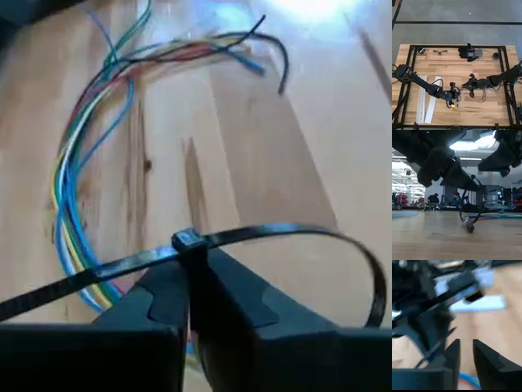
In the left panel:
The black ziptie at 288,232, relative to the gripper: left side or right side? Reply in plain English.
The lateral correction needed for the black ziptie at 288,232 is to the right.
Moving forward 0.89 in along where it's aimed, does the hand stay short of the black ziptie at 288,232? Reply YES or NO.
YES
